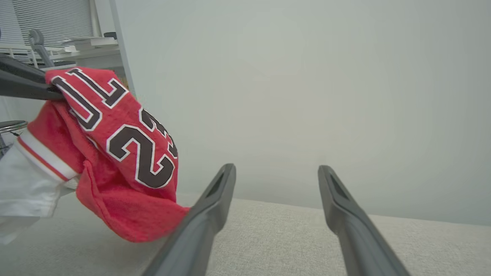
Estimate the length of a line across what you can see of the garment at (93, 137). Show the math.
Real size ~ 15.6 cm
Edge pixels: (93, 68), (94, 213)
Size in the image = sqrt((94 - 93)**2 + (213 - 68)**2) = 145 px
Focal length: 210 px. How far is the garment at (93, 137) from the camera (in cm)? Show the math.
Distance from the camera = focal length * real size / size in the image = 210 * 15.6 / 145 = 22.6 cm
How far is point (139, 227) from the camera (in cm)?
24.8
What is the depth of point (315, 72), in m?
0.516
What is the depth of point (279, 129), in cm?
60.1
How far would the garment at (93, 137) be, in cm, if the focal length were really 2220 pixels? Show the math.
Distance from the camera = focal length * real size / size in the image = 2220 * 15.6 / 145 = 238.8 cm
